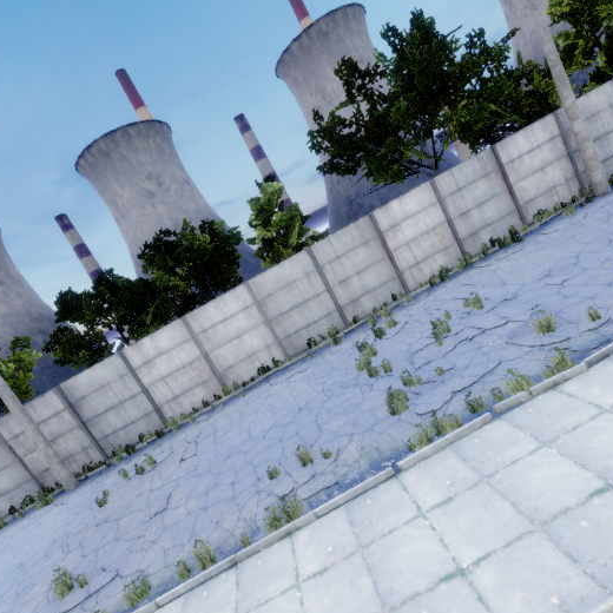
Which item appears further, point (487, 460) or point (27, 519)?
point (27, 519)

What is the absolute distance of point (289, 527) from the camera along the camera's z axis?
612 centimetres

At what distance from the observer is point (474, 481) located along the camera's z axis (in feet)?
17.8

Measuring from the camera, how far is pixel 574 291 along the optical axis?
9324mm

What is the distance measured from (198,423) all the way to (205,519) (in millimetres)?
6440

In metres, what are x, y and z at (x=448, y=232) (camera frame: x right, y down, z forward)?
(5.91, -3.06, 16.34)

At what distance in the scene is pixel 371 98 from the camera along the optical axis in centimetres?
2054

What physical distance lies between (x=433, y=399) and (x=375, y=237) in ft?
30.4

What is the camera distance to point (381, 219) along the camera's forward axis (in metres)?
15.9

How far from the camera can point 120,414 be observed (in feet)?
49.6

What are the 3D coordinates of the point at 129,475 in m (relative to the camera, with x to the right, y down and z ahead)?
(-5.90, 5.62, 11.99)

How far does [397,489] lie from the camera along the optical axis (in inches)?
235

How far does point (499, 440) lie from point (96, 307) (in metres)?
17.0

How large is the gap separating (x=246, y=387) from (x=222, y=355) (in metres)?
1.79

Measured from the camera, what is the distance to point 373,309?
15.5 meters

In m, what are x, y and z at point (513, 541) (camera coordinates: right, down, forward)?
(2.36, 2.71, 4.37)

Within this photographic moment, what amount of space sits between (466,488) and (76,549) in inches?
386

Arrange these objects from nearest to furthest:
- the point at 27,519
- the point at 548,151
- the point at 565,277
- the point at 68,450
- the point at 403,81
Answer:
the point at 565,277, the point at 27,519, the point at 68,450, the point at 548,151, the point at 403,81

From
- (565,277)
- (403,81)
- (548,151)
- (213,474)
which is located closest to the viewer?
(213,474)

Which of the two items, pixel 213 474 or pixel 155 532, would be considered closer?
pixel 155 532

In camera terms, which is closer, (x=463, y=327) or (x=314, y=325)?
(x=463, y=327)

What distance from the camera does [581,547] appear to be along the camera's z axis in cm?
400

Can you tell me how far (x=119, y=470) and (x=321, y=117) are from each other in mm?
18199
